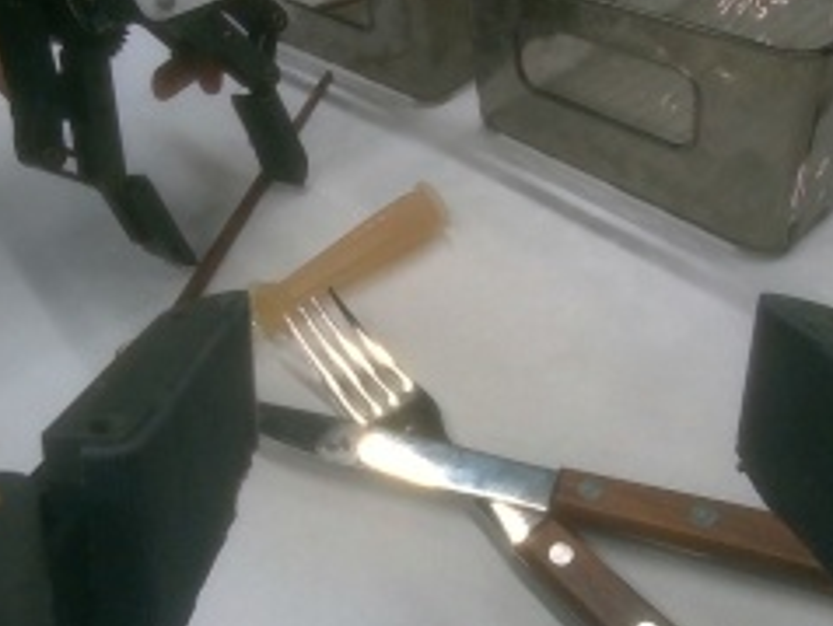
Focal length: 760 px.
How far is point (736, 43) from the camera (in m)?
0.22
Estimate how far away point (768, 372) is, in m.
0.09
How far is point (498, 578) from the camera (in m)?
0.19
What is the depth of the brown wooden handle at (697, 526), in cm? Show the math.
Physical size ≈ 1.3 cm
Endpoints: (691, 552), (705, 497)
Apparent size = √((705 - 691)² + (552 - 497)²) = 57 px
Depth = focal length · physical size / apparent size = 760 · 1.3 / 57 = 17.3 cm
